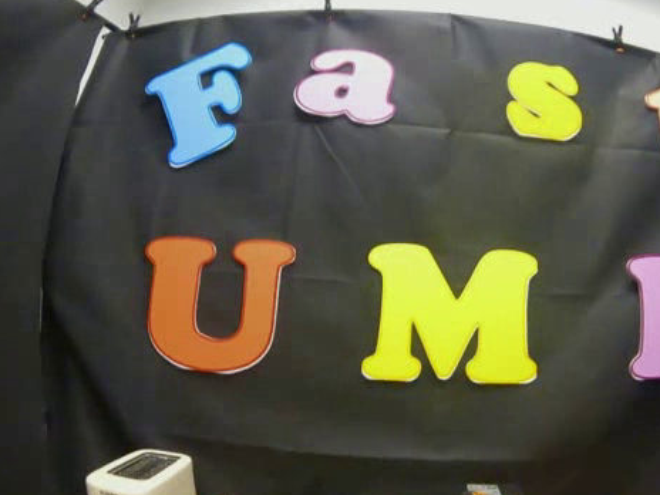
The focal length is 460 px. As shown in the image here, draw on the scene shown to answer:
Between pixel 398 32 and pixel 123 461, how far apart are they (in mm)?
1177

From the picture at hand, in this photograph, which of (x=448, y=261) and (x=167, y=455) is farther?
(x=448, y=261)

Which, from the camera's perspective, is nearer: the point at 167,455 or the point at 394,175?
the point at 167,455

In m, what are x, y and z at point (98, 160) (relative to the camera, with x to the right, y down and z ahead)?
(-0.518, -0.239, 0.918)

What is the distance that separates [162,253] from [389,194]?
0.470m

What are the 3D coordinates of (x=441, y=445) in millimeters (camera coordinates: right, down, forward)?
(202, 404, 731)

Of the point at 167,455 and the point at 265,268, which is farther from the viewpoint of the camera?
the point at 265,268

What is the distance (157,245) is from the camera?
34.85 inches

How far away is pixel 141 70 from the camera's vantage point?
3.308 ft

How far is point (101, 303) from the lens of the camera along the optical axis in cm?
84.3

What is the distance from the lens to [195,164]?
3.044 feet

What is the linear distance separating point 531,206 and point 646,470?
2.219ft

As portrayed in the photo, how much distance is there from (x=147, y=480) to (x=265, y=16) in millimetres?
1162

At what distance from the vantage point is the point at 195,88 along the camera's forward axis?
0.977 m

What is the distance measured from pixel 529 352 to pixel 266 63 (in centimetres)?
90.7

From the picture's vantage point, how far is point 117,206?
898mm

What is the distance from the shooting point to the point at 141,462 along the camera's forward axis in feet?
2.088

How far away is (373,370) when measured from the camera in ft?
2.594

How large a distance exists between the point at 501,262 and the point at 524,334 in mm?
164

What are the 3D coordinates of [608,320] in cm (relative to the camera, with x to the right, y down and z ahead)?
(53.6, 14.4, 74.9)

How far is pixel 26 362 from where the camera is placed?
756 millimetres
